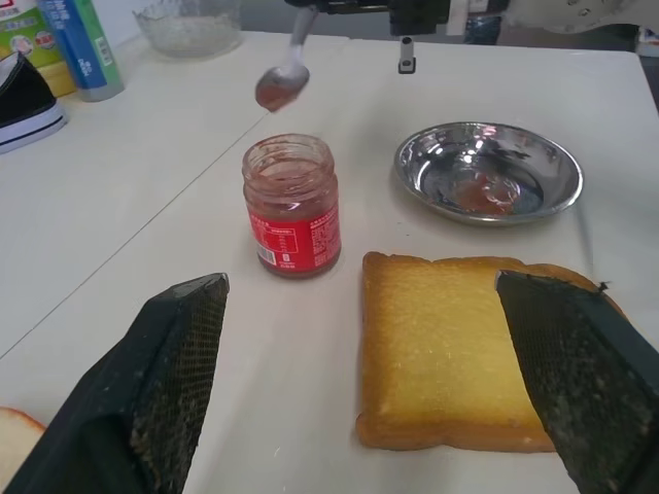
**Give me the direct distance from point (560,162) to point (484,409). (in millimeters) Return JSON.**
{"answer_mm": 222}

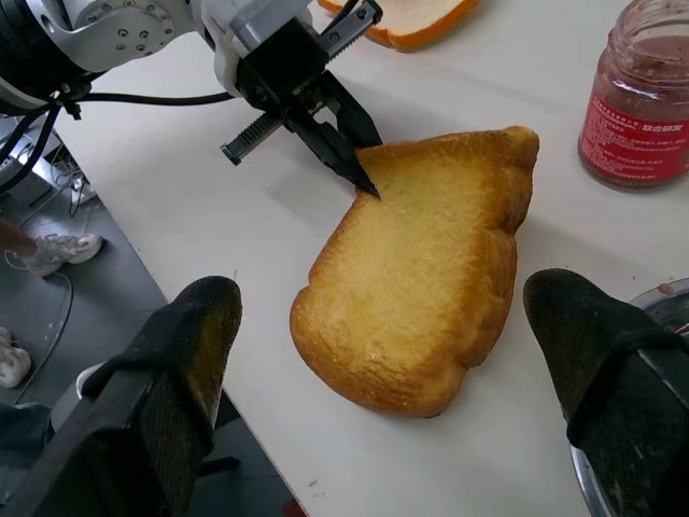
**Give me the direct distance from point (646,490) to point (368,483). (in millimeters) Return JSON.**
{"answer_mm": 151}

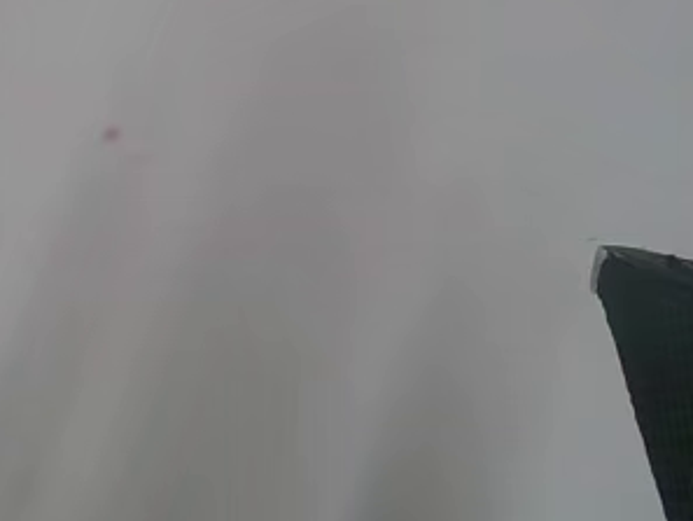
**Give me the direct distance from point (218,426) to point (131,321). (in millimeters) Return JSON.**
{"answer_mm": 28}

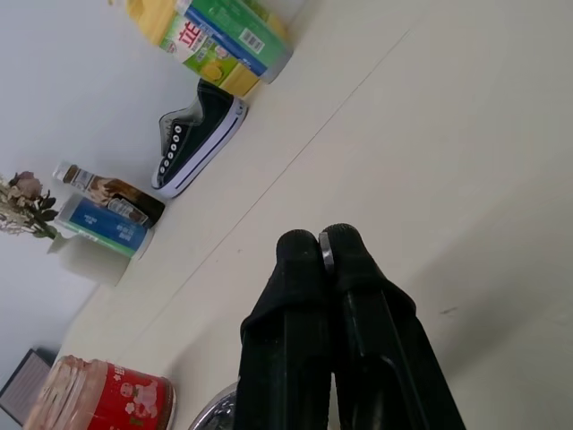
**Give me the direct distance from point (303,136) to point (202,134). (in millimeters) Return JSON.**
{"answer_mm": 264}

